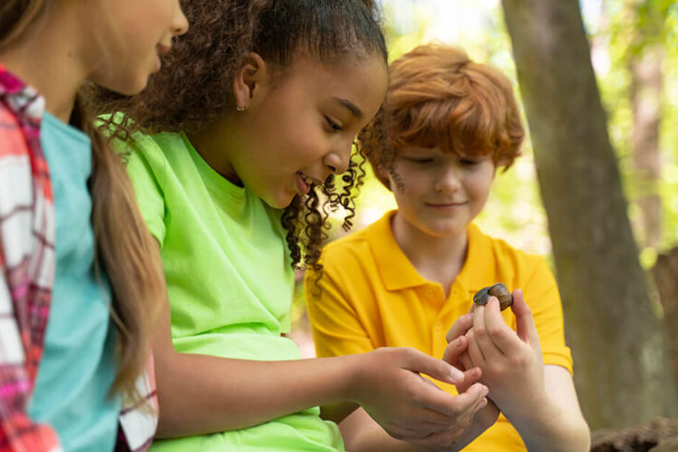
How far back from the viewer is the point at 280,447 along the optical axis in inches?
63.7

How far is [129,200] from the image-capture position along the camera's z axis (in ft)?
4.41

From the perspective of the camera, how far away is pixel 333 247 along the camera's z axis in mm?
2498

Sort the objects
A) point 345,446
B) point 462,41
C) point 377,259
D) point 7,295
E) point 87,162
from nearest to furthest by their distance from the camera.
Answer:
point 7,295, point 87,162, point 345,446, point 377,259, point 462,41

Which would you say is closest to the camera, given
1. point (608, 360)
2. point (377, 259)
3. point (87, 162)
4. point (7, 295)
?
point (7, 295)

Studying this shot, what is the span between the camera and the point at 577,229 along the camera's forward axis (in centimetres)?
415

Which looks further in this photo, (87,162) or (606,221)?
(606,221)

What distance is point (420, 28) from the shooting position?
11995 mm

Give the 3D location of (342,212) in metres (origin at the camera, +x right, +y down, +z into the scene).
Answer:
(0.04, -0.16, 9.04)

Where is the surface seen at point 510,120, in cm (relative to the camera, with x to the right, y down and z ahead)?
(55, -34, 250)

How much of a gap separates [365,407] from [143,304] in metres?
0.62

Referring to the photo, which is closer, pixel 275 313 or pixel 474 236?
pixel 275 313

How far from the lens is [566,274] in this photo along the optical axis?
165 inches

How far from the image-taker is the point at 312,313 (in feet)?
7.84

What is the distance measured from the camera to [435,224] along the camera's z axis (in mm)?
2381

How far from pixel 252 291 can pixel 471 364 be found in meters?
0.57

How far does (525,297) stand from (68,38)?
63.6 inches

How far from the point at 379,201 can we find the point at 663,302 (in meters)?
7.32

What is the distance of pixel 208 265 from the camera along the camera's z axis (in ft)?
5.45

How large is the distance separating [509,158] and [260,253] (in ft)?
3.62

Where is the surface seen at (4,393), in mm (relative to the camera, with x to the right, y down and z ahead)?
(-427, 213, 979)

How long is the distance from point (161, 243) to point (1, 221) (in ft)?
1.83

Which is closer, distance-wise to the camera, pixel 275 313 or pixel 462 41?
pixel 275 313
